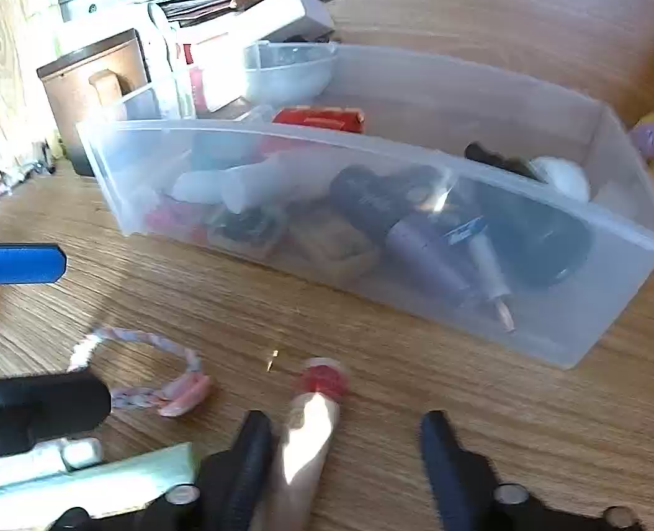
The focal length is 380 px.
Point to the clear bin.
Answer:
(630, 239)

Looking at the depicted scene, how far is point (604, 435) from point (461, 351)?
0.070m

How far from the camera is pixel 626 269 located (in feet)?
0.301

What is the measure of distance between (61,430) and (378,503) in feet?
0.314

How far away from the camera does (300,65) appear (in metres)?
0.262

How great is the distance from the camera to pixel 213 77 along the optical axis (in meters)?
0.237

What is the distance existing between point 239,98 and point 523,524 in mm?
299

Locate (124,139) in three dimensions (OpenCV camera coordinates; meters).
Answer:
(-0.095, -0.063, 0.157)

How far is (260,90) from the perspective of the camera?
11.40 inches

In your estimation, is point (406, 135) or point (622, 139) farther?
point (406, 135)

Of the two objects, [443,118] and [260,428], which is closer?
[260,428]

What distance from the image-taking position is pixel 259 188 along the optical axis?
0.146 m

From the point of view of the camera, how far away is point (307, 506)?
0.317 feet

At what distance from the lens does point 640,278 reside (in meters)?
0.090

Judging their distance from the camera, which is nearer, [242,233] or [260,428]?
[260,428]

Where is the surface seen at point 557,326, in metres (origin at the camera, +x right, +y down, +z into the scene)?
(0.085, 0.020, 0.122)

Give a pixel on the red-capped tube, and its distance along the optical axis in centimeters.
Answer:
(310, 431), 10.8 centimeters

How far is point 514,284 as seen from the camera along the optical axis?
121 mm

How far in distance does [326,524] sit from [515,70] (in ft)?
1.211
